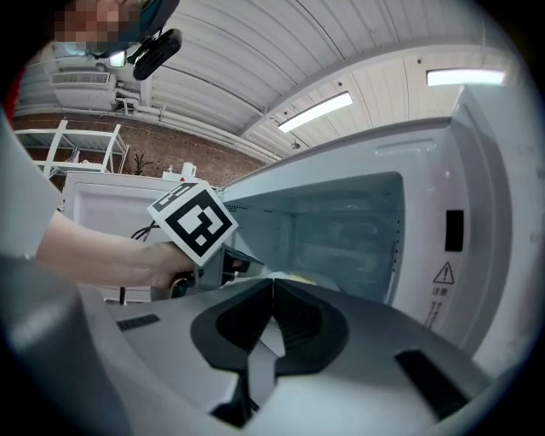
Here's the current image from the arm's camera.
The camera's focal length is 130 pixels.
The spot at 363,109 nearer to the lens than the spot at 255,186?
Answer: no
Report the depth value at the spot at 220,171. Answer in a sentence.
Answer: The spot at 220,171 sits about 2.22 m away.
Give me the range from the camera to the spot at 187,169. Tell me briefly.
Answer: Looks like 1.45 m.
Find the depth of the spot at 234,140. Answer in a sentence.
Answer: The depth is 2.06 m.
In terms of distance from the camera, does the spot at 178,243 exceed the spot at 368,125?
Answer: no
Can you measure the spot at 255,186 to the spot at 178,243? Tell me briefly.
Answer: About 0.10 m apart.
